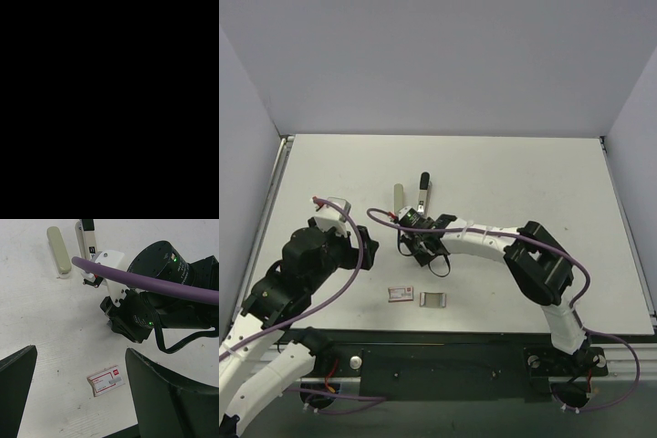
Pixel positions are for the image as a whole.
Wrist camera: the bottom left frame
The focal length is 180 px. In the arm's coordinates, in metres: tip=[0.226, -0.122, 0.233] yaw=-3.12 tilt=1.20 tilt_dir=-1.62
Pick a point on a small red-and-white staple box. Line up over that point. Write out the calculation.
Small red-and-white staple box: pixel (106, 380)
Where the gripper would land: (65, 371)
Error right in the image ≈ 0.081 m
Error up in the image ≈ -0.015 m
Image right, in the arm's axes = (cos(yaw), sin(yaw)) = (cos(-3.12), sin(-3.12)) = (-1.000, -0.022)
Image up, in the arm's axes = (-sin(yaw), cos(yaw)) = (0.022, -1.000)
Move = error right * image right + error up * image up = 0.081 * (-1.000, -0.022) + (-0.015) * (0.022, -1.000) = (-0.081, 0.013) m
New position = tip + move = (0.226, -0.122) + (-0.081, 0.013) = (0.145, -0.109) m
Distance to move = sqrt((-0.081)^2 + 0.013^2) = 0.082 m
Lined up to begin with (within 0.02 m)? 0.082 >= 0.02, so no
